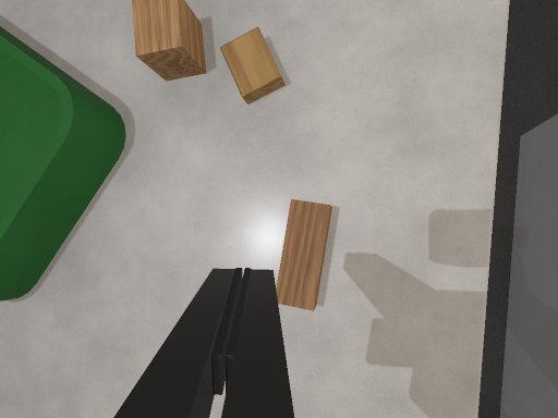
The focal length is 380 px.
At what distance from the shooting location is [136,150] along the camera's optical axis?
26.3 centimetres

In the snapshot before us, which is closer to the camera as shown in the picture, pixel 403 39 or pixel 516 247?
pixel 403 39

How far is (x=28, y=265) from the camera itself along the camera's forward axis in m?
0.25

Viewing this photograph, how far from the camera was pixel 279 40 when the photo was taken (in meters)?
0.25

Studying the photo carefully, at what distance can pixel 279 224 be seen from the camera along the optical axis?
0.790ft

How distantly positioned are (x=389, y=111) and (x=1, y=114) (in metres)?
0.28

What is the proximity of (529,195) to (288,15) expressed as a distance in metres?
0.85

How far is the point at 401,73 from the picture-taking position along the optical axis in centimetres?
23.3

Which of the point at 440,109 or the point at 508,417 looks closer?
the point at 440,109

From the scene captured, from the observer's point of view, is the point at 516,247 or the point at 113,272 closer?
the point at 113,272

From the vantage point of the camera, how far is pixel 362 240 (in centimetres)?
23.0

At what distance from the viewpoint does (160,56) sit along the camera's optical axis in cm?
22.9

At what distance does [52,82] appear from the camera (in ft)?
0.72

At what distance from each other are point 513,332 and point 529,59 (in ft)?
2.22

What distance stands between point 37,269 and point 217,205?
133 millimetres

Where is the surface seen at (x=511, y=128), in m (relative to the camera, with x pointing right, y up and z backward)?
(0.585, 0.201, -0.965)

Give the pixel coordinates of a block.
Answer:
(303, 254)

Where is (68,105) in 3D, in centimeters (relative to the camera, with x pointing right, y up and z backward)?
(-11.9, 5.9, -21.7)
